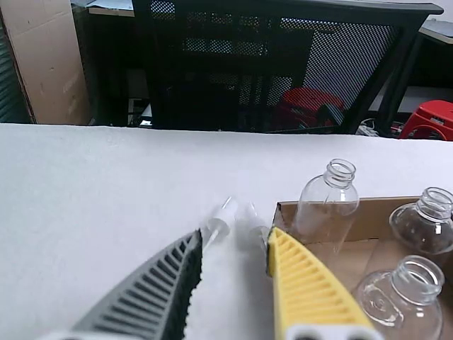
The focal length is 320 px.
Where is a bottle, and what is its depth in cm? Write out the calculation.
Position in the image: (328, 205)
Endpoints: (301, 195), (352, 220)
Size in the image = √((352 − 301)² + (220 − 195)²) = 57 px
Physical size ≈ 4.4 cm
Distance = focal length × physical size / size in the image = 320 × 4.4 / 57 = 24.7 cm
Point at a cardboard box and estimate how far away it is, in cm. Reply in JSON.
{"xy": [39, 25], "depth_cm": 112.2}
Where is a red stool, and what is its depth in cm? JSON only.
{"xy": [433, 116], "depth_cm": 169.6}
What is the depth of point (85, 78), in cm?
155.4
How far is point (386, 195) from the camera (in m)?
0.413
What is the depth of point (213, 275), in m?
0.291
